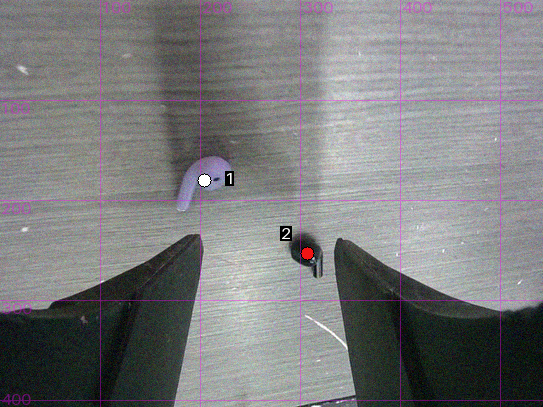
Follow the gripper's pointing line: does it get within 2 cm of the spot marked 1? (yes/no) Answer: no
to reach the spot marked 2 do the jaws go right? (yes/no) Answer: yes
